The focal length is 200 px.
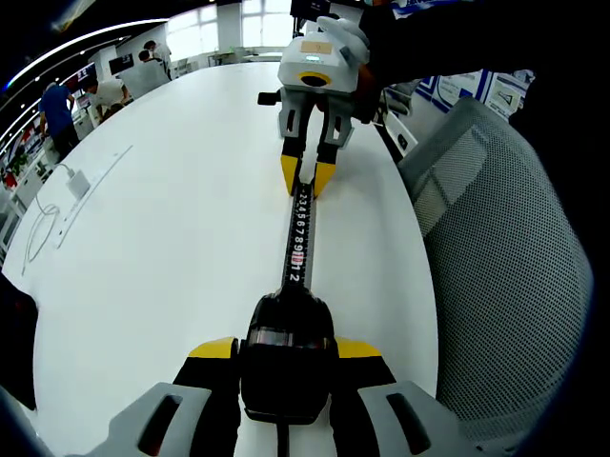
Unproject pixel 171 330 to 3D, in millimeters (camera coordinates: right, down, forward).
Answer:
(-113, 82, 147)

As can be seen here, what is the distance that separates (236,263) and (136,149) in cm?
40.3

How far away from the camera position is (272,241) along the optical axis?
20.8cm

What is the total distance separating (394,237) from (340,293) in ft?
0.329

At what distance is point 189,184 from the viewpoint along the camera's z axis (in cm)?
25.1

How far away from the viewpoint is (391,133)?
573 millimetres

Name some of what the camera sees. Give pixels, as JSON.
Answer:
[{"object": "grey mesh chair", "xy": [495, 277]}]

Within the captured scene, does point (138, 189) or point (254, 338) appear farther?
point (138, 189)

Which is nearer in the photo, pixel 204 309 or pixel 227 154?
pixel 204 309

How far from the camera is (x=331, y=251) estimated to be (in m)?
0.205

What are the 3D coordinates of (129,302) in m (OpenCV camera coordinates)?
(-0.175, 0.064, 0.154)

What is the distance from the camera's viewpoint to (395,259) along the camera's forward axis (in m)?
0.205

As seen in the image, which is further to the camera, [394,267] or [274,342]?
[394,267]

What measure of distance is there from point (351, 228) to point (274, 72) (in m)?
1.017

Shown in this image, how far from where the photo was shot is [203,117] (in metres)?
0.392

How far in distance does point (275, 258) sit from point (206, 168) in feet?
0.614

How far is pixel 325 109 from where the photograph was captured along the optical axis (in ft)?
0.637

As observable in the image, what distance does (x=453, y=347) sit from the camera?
154 millimetres
